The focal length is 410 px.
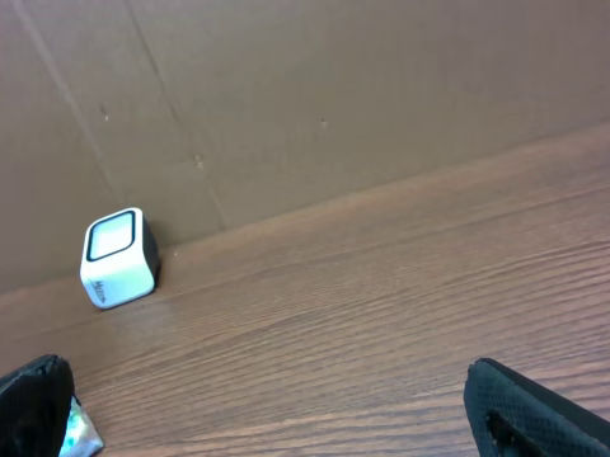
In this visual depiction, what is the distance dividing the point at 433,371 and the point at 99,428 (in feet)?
0.95

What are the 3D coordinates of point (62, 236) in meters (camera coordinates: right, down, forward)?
(-0.412, 0.014, 0.666)

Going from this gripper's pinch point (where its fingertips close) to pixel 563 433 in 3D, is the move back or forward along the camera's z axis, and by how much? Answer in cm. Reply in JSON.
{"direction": "back", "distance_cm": 2.7}

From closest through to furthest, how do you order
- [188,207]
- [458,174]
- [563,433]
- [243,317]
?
[563,433] → [243,317] → [458,174] → [188,207]

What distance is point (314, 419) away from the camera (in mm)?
304

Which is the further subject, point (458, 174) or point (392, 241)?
point (458, 174)

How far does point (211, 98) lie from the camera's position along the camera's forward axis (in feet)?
1.86

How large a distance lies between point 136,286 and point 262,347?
236mm

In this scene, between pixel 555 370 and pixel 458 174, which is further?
pixel 458 174

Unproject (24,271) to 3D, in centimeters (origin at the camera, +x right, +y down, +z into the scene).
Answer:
(-50.5, 7.7, 69.9)

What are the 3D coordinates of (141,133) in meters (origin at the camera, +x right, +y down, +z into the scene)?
(-0.241, -0.140, 0.588)

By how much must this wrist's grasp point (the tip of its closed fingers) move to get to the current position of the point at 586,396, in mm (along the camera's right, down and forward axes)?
(181, 69, 173)

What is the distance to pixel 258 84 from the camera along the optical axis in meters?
0.56

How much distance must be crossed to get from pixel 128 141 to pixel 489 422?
611mm

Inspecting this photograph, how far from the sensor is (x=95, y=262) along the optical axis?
0.53m

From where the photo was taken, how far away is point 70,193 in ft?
2.07

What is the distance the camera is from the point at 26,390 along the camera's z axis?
74 millimetres

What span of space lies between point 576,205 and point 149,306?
1.636ft

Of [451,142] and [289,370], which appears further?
[451,142]

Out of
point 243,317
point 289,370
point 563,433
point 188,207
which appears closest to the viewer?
point 563,433

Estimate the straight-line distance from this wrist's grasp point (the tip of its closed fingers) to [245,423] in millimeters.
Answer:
255

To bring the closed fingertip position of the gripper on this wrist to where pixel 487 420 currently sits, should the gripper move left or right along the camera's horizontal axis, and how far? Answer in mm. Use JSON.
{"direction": "right", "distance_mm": 46}

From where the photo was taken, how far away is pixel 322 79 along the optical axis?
559mm

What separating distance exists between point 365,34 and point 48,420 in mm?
554

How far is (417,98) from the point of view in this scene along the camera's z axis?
572mm

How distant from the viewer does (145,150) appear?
60.1 cm

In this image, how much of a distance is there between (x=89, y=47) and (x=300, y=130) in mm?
309
